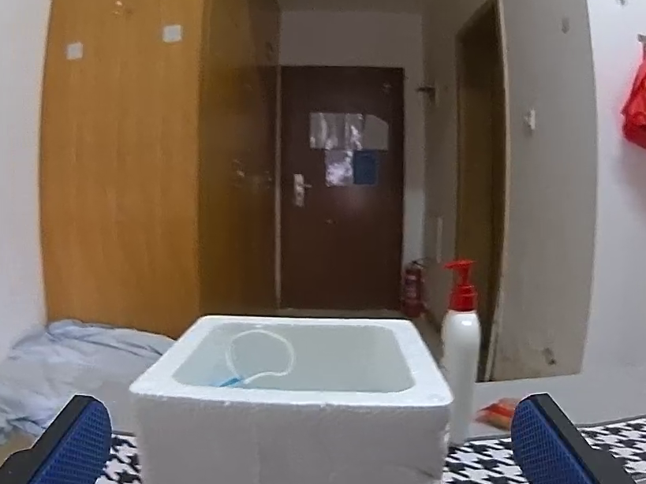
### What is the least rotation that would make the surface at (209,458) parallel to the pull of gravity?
0 degrees

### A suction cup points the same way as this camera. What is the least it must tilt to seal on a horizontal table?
84 degrees

